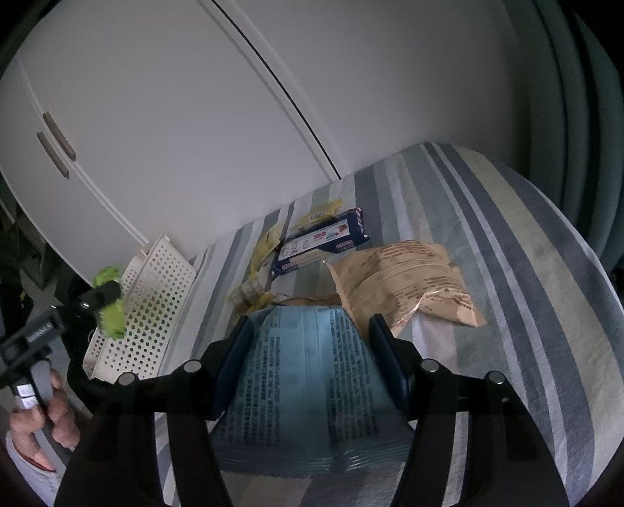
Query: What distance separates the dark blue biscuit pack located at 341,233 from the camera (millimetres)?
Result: 235 mm
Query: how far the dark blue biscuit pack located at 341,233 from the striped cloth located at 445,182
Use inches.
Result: 5.1 in
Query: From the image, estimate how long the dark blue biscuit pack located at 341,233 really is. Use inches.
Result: 4.1 in
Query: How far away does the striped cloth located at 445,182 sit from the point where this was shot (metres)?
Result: 0.221 m
